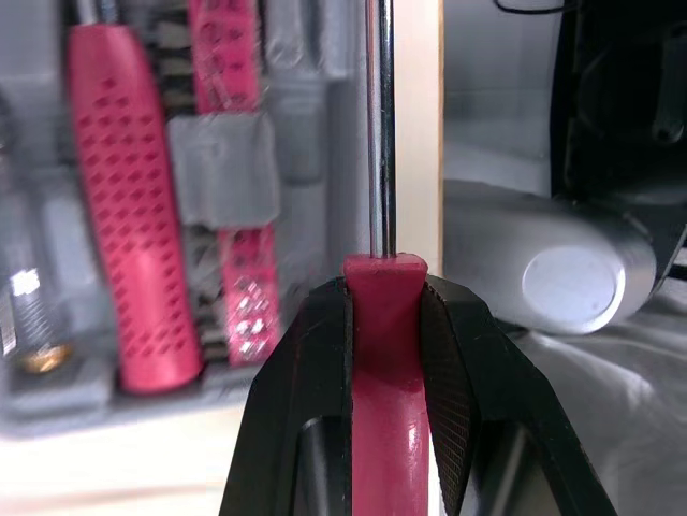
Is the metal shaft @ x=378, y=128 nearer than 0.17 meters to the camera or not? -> yep
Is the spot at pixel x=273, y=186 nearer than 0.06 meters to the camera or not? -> nope
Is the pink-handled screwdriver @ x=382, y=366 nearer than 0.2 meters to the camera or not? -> yep
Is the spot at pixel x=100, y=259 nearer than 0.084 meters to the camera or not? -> nope
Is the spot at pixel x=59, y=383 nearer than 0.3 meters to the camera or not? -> yep
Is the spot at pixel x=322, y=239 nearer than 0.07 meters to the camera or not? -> nope
